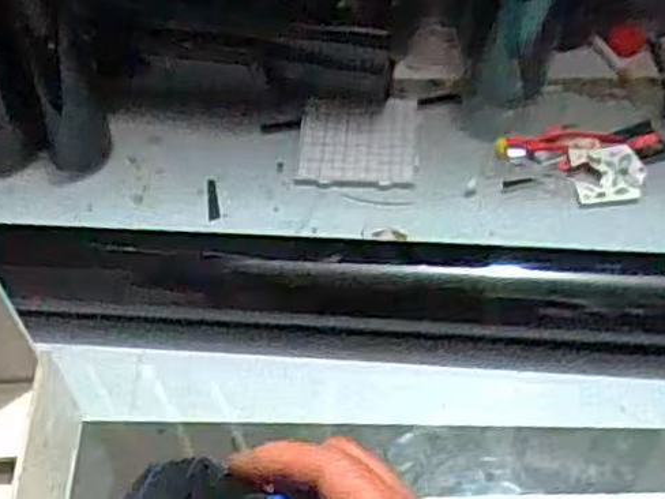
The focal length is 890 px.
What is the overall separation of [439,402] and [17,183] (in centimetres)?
58.8

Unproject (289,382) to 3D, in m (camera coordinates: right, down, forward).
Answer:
(-0.044, 0.137, 0.917)

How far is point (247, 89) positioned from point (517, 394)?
1.700ft

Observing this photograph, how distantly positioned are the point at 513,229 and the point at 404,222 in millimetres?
128

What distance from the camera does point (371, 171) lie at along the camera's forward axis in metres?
1.094

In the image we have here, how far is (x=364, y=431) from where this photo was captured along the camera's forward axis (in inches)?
35.07

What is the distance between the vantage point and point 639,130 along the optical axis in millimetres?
1104

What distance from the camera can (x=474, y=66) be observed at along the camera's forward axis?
1.121m

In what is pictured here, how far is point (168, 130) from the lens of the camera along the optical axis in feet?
3.715

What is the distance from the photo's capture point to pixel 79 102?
107.2 centimetres

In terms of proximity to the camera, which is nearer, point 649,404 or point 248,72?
point 649,404

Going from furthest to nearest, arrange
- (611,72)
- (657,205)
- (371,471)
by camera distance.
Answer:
(611,72), (657,205), (371,471)

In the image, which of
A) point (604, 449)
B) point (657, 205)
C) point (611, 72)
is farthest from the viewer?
point (611, 72)

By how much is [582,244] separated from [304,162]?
0.351m

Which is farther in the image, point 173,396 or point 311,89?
point 311,89

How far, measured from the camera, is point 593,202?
1.063 m

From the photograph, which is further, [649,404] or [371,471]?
[649,404]

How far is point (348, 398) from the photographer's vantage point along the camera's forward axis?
898 millimetres

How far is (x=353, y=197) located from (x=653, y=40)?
446 millimetres

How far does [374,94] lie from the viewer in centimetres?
112.7

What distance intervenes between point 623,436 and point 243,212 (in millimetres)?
499

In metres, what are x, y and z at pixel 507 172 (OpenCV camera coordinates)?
(0.214, -0.094, 1.083)

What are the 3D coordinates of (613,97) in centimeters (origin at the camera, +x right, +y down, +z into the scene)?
(37.3, -20.2, 118.0)
